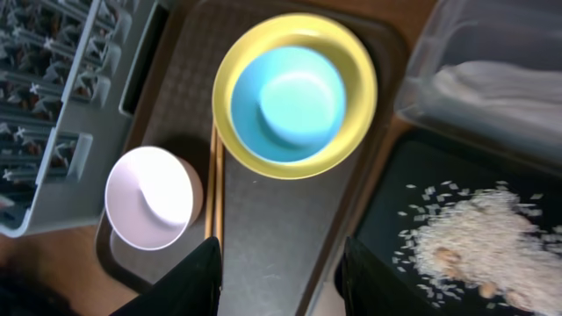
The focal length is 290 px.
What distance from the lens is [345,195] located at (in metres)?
0.320

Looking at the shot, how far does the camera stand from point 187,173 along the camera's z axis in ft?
1.049

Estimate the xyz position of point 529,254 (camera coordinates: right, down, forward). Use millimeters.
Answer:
(245, 95, 274)

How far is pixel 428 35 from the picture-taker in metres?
0.300

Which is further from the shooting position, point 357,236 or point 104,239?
point 104,239

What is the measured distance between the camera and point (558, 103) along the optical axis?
258 mm

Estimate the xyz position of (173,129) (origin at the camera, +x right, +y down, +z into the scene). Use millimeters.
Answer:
(-139, -36, 377)

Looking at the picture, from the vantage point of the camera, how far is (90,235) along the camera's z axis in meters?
0.404

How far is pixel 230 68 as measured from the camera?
0.342 meters

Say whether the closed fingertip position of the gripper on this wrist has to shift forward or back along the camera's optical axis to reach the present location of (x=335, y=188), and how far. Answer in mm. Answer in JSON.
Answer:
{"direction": "forward", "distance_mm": 229}

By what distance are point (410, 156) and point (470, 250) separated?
111 millimetres

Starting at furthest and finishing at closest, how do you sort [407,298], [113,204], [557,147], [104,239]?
[104,239] > [113,204] > [557,147] > [407,298]

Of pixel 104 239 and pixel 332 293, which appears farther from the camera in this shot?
pixel 104 239

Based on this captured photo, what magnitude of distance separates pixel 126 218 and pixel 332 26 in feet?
1.085

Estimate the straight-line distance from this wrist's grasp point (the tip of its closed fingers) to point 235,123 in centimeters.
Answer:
22.6

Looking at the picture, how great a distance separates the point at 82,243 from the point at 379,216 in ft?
1.346

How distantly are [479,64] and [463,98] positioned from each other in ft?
0.121

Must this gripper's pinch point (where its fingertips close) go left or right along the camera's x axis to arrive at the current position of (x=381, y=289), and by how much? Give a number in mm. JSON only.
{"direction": "right", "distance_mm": 23}

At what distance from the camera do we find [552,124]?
0.257 m

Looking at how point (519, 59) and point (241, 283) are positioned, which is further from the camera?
point (241, 283)

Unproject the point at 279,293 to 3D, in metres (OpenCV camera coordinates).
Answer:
(0.002, 0.162, 0.336)

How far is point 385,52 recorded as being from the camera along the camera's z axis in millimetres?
313

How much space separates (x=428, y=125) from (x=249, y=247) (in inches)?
9.62

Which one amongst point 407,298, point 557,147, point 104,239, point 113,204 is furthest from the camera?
point 104,239

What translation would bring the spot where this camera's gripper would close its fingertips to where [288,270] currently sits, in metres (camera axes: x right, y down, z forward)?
(0.012, 0.099, 0.240)

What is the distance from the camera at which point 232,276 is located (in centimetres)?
35.2

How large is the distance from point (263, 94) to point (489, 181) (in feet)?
0.844
